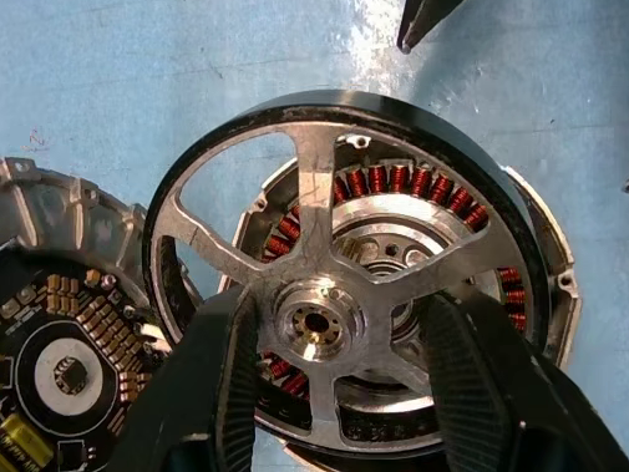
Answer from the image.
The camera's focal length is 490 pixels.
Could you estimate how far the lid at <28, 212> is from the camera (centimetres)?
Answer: It's 10.1 cm away.
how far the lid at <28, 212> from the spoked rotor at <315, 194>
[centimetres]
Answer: Around 6.2 cm, point to point.
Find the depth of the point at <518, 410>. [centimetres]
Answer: 6.6 cm or so.
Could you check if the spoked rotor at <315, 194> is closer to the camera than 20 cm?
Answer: yes
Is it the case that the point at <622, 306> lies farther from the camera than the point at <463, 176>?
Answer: yes
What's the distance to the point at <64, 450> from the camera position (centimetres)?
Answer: 9.2 cm.
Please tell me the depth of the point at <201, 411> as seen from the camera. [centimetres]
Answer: It's 6.8 cm away.
